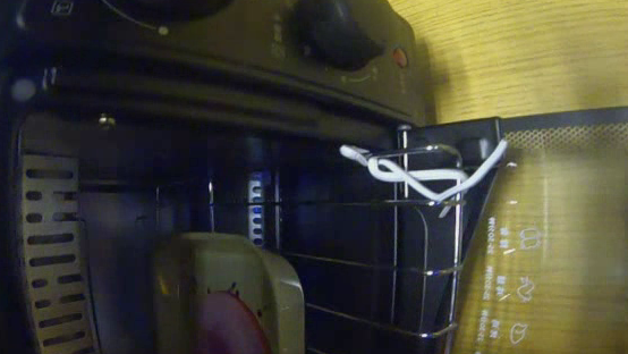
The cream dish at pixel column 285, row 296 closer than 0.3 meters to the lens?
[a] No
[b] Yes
b
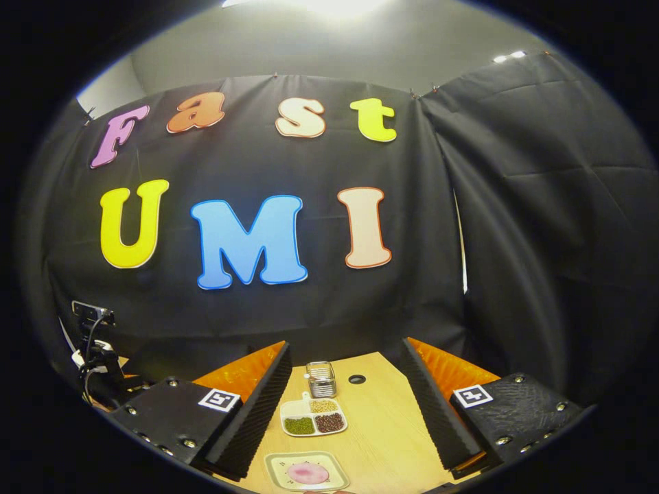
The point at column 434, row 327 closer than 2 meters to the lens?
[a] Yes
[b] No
a
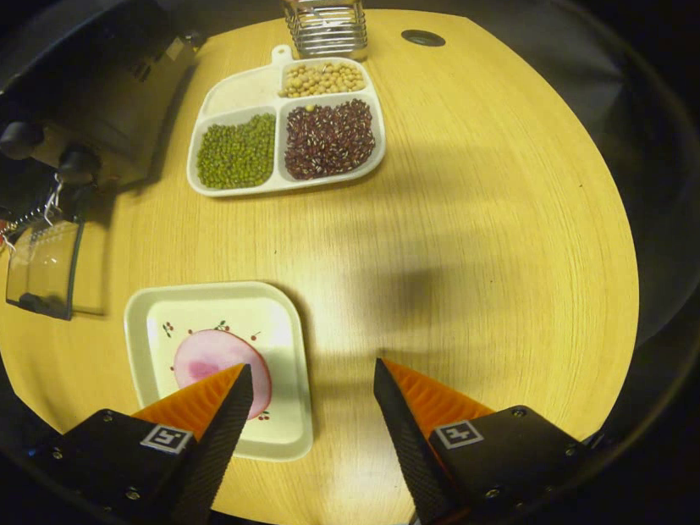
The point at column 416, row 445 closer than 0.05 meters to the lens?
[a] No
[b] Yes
a
